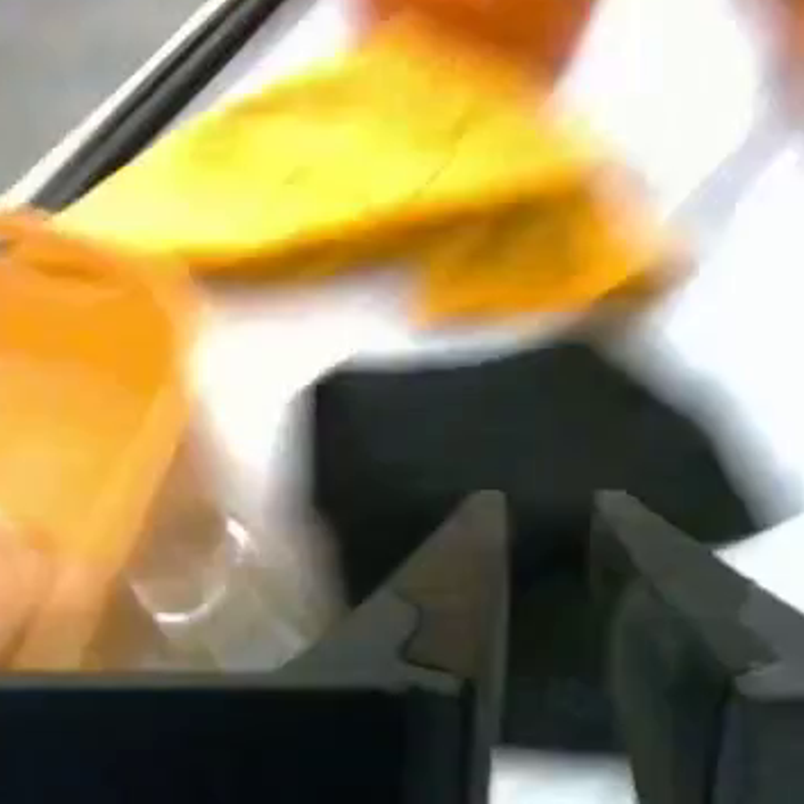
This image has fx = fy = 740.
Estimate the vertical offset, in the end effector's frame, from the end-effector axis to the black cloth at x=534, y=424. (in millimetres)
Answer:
The gripper should go 66 millimeters down.
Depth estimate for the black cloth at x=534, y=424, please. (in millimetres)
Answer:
Roughly 327 millimeters from the viewpoint.
